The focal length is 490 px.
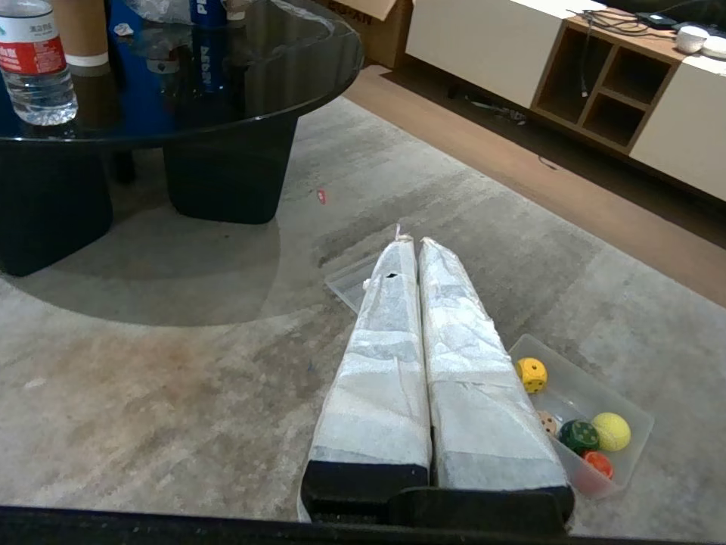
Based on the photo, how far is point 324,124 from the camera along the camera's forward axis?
1.648m

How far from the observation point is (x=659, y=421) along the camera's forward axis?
0.935 metres

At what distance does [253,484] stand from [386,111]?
56.75 inches

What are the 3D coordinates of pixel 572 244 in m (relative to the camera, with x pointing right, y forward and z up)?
(0.579, 1.350, 0.078)

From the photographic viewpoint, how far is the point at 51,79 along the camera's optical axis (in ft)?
1.821

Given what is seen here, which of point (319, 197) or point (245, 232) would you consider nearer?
point (245, 232)

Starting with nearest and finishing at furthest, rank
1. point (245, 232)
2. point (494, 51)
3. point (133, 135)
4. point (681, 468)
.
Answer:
1. point (133, 135)
2. point (681, 468)
3. point (245, 232)
4. point (494, 51)

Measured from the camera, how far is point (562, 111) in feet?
5.544

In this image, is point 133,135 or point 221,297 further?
point 221,297

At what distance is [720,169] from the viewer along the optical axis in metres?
1.431

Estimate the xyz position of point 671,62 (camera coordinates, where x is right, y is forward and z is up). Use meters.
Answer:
(0.889, 1.400, 0.605)

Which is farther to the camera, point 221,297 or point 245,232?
point 245,232

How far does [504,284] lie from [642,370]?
0.344 metres

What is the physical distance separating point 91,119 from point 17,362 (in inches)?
18.65

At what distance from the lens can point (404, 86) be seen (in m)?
2.025

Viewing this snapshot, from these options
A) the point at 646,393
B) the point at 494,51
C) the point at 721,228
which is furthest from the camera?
the point at 494,51

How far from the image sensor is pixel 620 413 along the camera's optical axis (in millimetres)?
871

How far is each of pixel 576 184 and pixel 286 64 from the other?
114.8 centimetres

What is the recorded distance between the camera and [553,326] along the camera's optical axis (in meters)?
1.087

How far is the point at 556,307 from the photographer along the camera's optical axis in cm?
113.7

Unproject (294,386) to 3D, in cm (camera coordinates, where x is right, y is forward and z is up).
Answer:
(-12.3, 87.3, -20.4)

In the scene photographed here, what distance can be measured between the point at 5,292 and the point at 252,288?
460 millimetres
